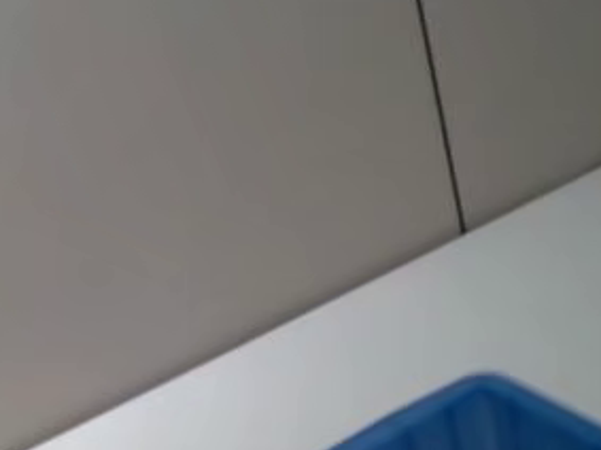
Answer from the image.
Seen from the camera, of point <71, 107> and point <423, 88> the further one is point <423, 88>.
The picture puts point <404, 306> at a depth of 604 millimeters.
Point <436, 3> lies at roughly 634 millimeters from the camera.
In the depth comparison of point <345, 315> and point <60, 128>, the closer one is point <60, 128>.
The distance from point <436, 3> to point <71, 107> is 278 millimeters.
The camera sees point <336, 378> at a depth of 538 millimeters.
